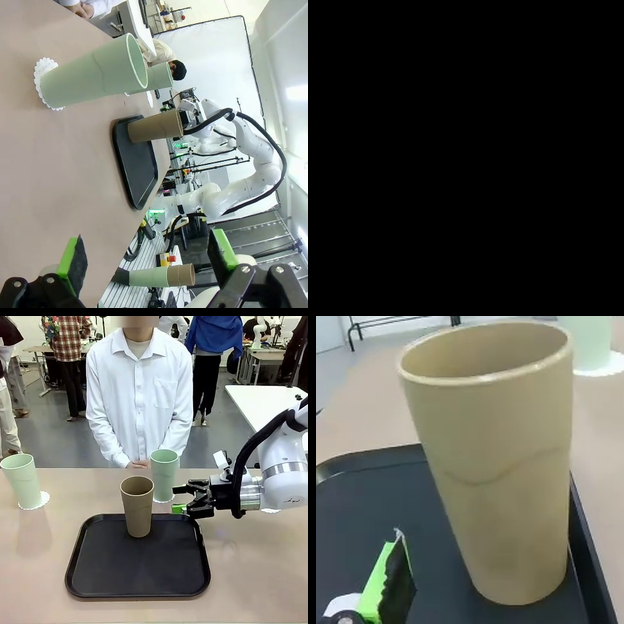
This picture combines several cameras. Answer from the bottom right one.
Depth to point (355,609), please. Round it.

~4 in

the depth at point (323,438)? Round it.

~20 in

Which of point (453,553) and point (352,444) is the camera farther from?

point (352,444)

